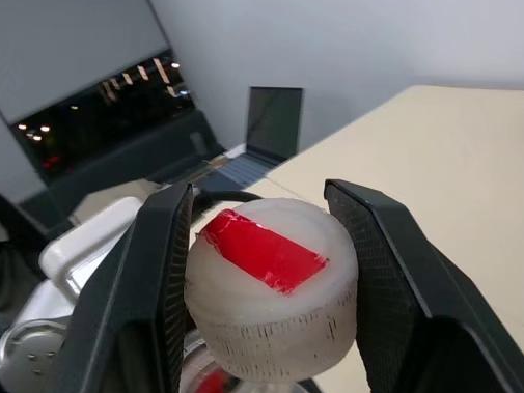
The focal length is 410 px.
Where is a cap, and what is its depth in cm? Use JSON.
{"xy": [271, 285], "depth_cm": 7.4}
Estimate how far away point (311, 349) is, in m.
0.078
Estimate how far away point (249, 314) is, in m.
0.075
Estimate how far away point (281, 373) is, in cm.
8.2
